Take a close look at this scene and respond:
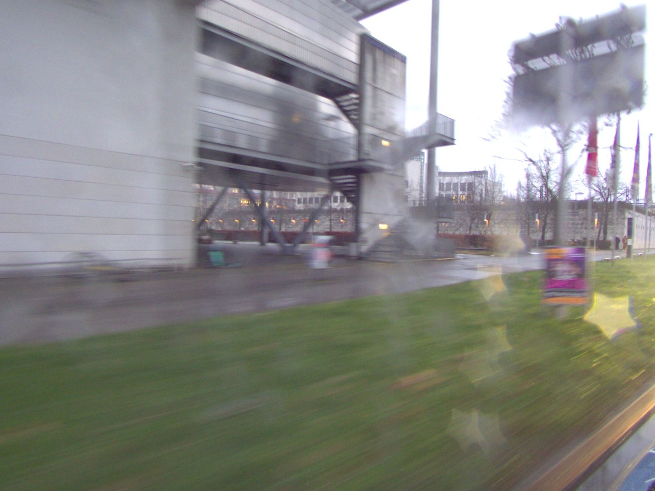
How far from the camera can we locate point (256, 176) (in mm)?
22507

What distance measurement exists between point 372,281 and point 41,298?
7.84 m

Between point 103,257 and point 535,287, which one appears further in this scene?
point 103,257

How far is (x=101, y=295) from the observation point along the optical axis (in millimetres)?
8552

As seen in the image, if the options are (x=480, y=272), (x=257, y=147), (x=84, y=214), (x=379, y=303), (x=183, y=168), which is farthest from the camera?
(x=257, y=147)

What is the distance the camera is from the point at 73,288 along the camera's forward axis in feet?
30.9

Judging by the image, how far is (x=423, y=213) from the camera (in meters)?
21.0

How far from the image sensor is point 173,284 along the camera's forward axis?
409 inches

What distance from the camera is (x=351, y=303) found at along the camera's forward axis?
7.54 metres

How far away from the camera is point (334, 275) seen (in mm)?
13252

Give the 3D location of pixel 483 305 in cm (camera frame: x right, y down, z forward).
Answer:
(274, 101, 761)

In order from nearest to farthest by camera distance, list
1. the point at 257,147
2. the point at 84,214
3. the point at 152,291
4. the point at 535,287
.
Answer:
1. the point at 152,291
2. the point at 535,287
3. the point at 84,214
4. the point at 257,147

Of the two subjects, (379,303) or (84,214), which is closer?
(379,303)

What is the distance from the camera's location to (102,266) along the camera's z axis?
1142 centimetres

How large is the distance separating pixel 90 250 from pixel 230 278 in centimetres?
399

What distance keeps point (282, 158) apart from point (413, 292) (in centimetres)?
1017

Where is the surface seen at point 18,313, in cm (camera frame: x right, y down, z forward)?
(-495, 104, 680)

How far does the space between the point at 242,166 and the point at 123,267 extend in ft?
30.6

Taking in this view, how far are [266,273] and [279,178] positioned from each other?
10.9m

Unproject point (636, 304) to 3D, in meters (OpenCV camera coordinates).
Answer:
(5.76, 1.06, 8.14)

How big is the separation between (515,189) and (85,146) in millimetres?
51662

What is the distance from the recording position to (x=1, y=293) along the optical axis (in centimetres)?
832

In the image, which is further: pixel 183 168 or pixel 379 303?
pixel 183 168
